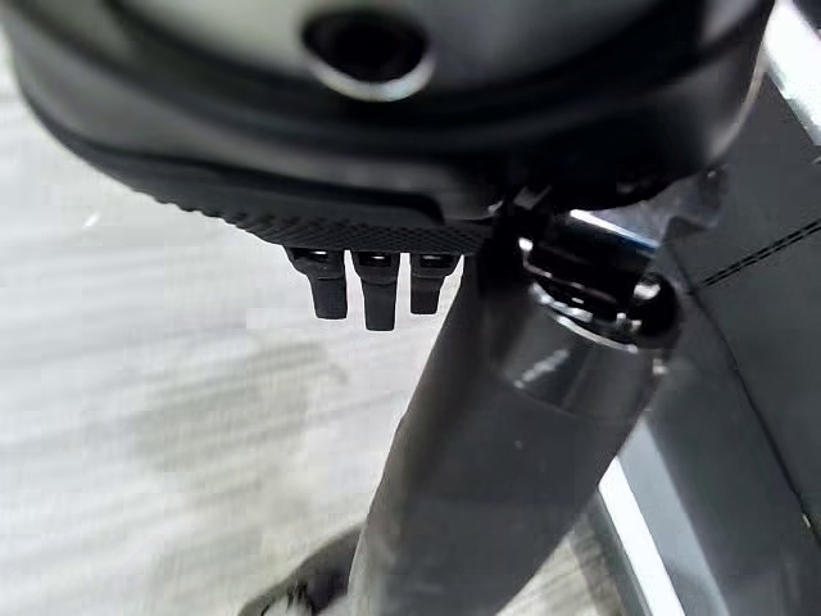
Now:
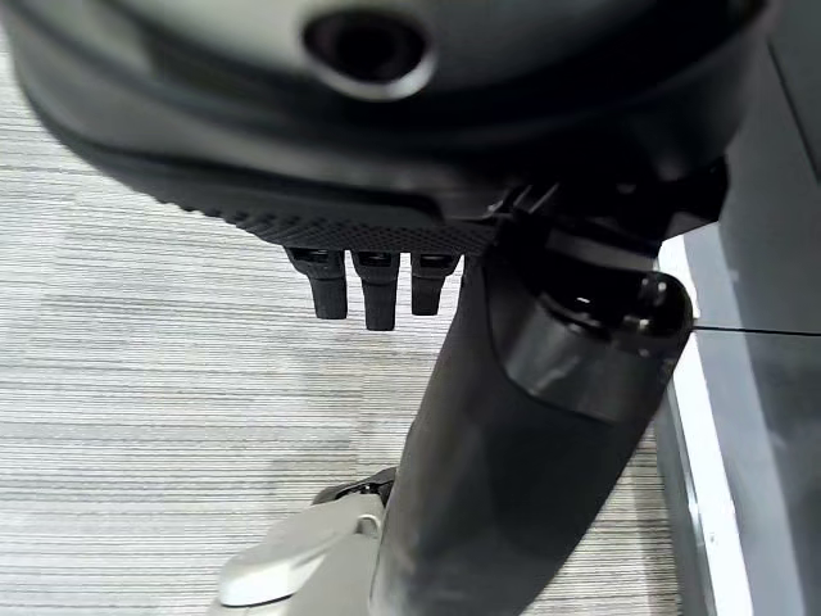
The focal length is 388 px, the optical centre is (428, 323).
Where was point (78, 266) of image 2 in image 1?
out of view
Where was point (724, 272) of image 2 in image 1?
hidden
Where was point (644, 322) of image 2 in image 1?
on the gripper
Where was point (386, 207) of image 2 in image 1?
on the gripper
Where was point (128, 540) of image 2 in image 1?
out of view
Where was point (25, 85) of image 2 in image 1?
on the gripper
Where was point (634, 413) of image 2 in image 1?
on the gripper
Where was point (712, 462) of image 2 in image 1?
hidden
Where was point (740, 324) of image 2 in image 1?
hidden
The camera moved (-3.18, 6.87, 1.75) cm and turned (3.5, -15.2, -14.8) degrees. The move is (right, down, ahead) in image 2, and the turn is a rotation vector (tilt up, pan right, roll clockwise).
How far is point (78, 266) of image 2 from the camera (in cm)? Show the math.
In image 1: out of view, so can't triangulate
Depth ≈ 58.7 cm
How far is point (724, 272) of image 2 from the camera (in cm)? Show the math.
In image 1: hidden, so can't triangulate
Depth ≈ 57.7 cm
